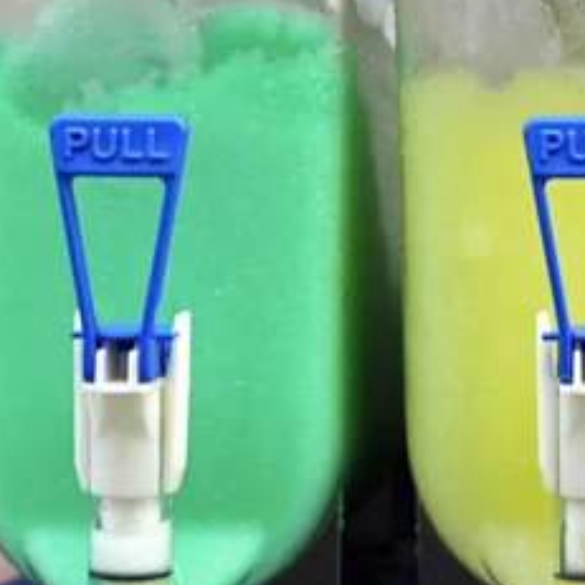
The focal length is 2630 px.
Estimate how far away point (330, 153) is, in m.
1.120
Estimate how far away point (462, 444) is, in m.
1.121
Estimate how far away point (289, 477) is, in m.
1.117
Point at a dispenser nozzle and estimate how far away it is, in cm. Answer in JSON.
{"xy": [127, 396], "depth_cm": 103.6}
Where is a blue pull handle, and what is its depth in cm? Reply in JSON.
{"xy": [120, 163], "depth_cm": 103.8}
